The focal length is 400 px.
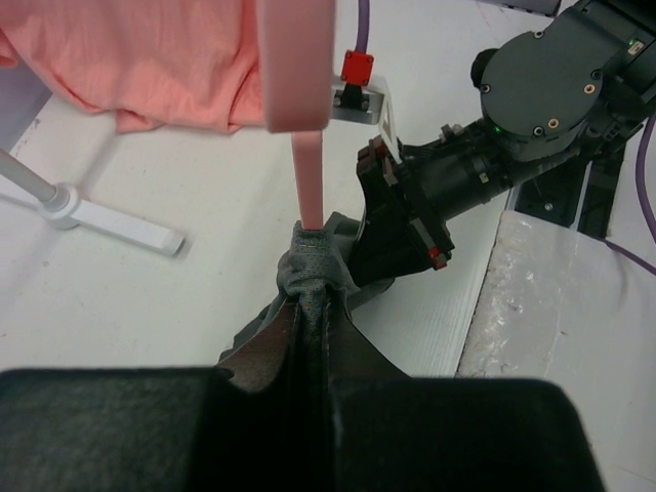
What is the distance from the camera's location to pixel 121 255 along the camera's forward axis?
52.5 cm

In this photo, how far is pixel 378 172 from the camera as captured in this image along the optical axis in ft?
0.923

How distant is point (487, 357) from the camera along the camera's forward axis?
450 mm

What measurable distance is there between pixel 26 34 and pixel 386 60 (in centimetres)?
50.7

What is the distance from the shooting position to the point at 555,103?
0.644ft

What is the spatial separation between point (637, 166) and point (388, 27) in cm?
40.7

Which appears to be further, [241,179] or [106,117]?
[106,117]

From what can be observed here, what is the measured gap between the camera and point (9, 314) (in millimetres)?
507

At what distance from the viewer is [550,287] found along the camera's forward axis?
0.473 meters

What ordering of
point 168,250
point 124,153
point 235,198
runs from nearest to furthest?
point 168,250 < point 235,198 < point 124,153

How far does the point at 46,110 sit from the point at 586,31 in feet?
2.355

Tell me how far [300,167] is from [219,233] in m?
0.452

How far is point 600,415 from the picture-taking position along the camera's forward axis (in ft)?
1.393

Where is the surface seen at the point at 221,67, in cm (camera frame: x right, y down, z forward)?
(-15.5, -25.0, 54.6)

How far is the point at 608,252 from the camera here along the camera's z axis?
1.587 ft

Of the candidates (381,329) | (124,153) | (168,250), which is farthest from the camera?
(124,153)

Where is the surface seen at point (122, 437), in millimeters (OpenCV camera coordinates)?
(-18, 16, 34)

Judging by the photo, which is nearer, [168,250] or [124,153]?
[168,250]

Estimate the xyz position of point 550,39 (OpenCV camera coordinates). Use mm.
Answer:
(108, -104, 197)

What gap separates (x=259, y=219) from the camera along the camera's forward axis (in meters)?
0.531

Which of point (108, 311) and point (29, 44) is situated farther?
point (29, 44)

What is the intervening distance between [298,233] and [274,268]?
386 mm

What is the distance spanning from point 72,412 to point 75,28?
68.2cm
